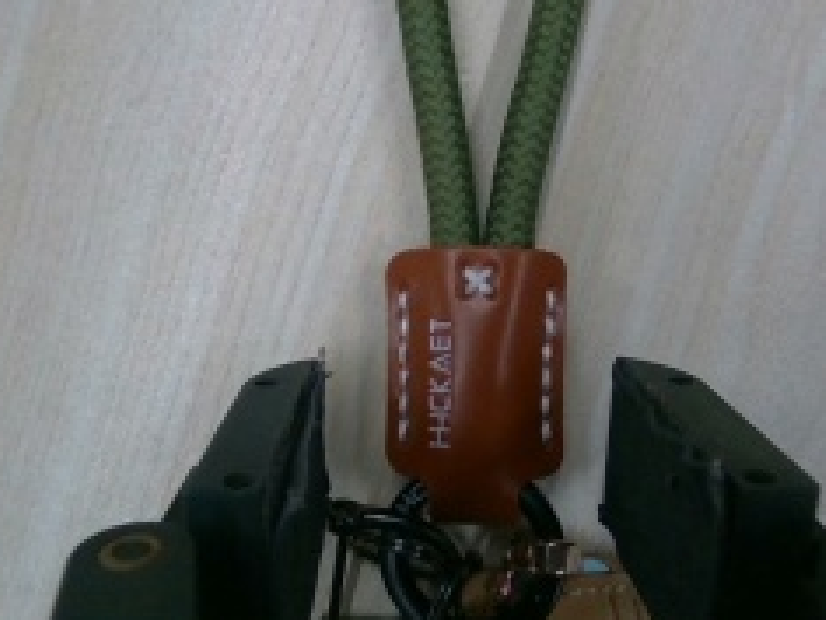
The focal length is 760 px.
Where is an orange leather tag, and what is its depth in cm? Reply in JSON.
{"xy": [474, 432], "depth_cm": 10.2}
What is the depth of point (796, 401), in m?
0.114
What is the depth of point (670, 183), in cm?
11.1
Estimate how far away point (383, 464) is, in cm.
11.5
